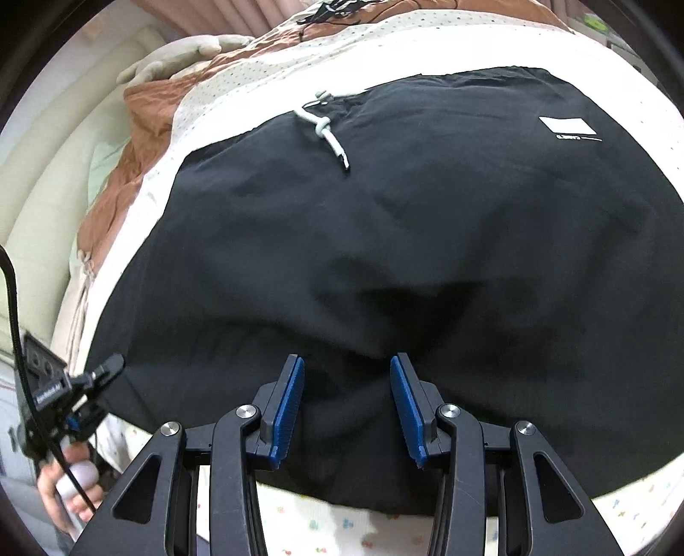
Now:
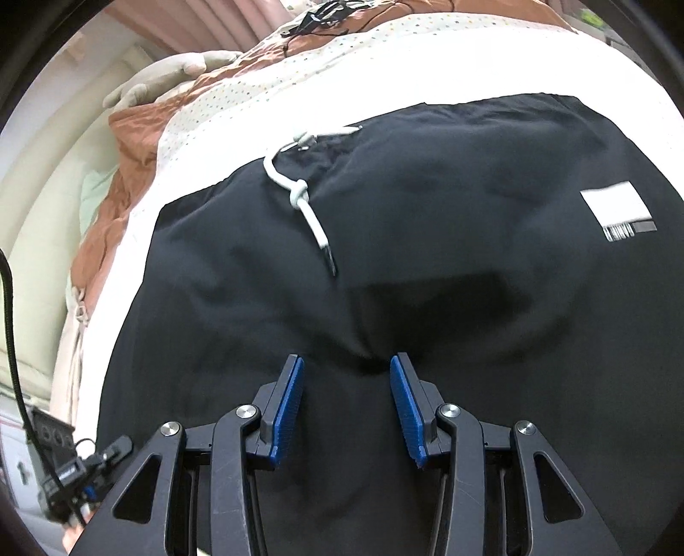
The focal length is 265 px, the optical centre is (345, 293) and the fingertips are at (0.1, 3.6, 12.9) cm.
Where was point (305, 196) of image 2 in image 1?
[328, 127]
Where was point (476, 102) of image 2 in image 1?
[461, 73]
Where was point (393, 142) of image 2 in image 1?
[397, 94]
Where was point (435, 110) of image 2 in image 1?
[429, 78]
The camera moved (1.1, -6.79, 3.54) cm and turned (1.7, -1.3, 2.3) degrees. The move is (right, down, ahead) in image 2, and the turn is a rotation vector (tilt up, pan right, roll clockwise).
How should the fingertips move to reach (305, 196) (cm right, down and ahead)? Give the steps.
Match in image 1: (328, 127)
Lens distortion: too large to triangulate
Estimated depth ≈ 15.0 cm
Right of the camera ≈ -2.4 cm
Down from the camera ≈ -5.9 cm
From the fingertips = (right, down, depth) − fingertips = (-2.4, -5.9, 15.0) − (0.1, 3.6, 12.9) = (-2.5, -9.5, 2.1) cm
Would closing now pinch that exact spot? no
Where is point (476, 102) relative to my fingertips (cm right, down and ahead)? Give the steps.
Match in image 1: (461, 73)
Lens distortion: too large to triangulate
Estimated depth ≈ 14.2 cm
Right of the camera ≈ 9.9 cm
Down from the camera ≈ -14.5 cm
From the fingertips = (right, down, depth) − fingertips = (9.9, -14.5, 14.2) − (0.1, 3.6, 12.9) = (9.8, -18.1, 1.3) cm
Would closing now pinch that exact spot? no
